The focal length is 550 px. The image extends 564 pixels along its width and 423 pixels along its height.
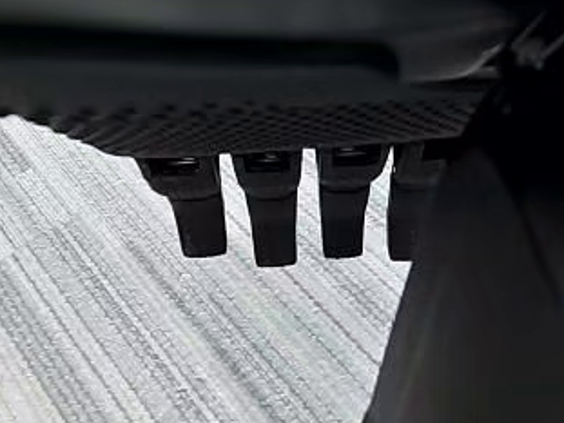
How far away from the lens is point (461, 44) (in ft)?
0.197

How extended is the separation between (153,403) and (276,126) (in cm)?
45.6

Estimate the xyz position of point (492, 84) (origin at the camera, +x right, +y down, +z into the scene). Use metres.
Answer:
(0.026, -0.015, 0.065)

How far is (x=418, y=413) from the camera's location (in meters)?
0.082

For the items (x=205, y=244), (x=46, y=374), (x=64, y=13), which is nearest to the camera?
(x=64, y=13)

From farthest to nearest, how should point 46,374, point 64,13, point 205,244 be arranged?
point 46,374, point 205,244, point 64,13

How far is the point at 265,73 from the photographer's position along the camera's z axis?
6.5 cm

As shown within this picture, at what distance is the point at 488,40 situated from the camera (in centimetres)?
5.9

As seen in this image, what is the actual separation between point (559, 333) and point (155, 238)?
52.4 cm

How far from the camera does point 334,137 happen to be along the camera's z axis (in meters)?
0.084

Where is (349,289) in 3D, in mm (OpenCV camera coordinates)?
(64, 73, 519)

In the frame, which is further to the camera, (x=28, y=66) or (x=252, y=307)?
(x=252, y=307)

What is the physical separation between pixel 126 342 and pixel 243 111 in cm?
47.7

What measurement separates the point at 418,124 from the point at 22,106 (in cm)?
5.2

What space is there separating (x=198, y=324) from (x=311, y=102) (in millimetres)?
466

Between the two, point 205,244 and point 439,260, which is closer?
point 439,260

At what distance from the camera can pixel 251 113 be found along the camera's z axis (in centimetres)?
7.5

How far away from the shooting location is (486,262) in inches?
2.60

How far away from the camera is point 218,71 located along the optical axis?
6.5cm

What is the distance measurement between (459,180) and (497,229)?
0.034 feet

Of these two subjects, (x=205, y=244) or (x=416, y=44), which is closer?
(x=416, y=44)

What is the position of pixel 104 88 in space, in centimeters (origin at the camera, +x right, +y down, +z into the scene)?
(-2.2, -1.5, 6.9)

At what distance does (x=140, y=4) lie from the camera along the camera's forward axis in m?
0.058
